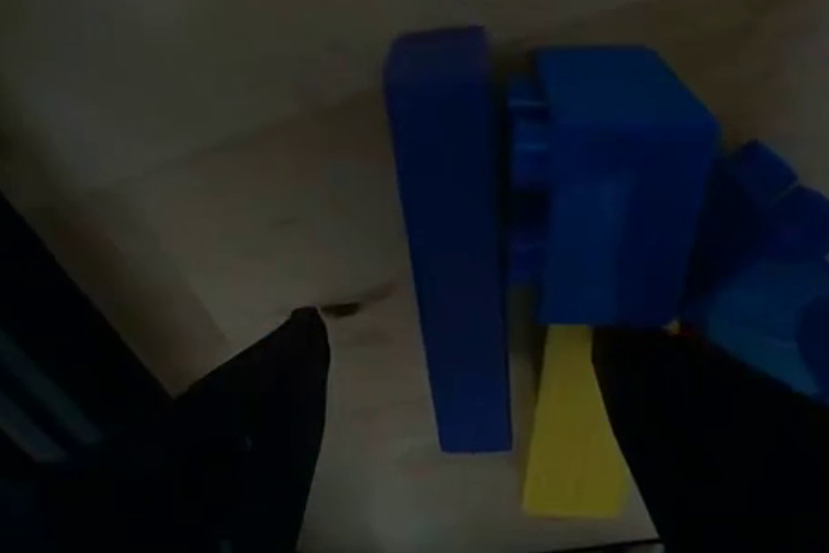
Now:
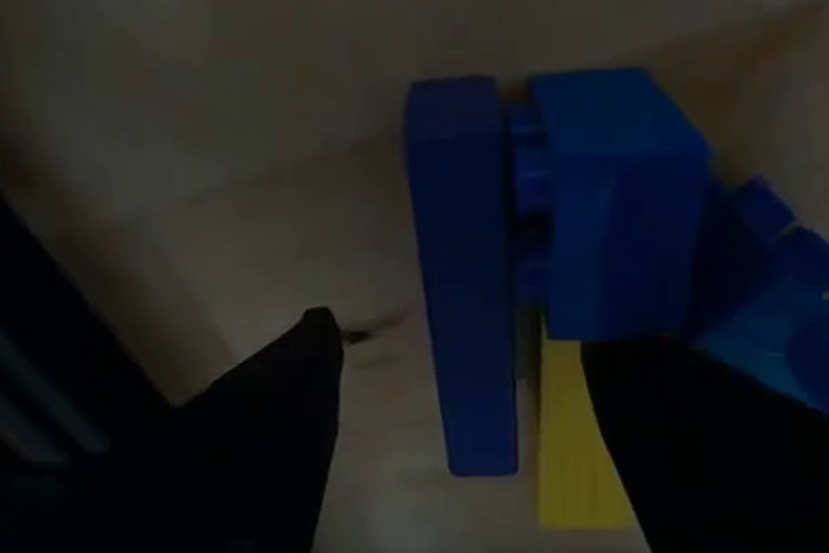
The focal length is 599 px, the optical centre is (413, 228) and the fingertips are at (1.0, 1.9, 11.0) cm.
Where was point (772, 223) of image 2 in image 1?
[774, 186]
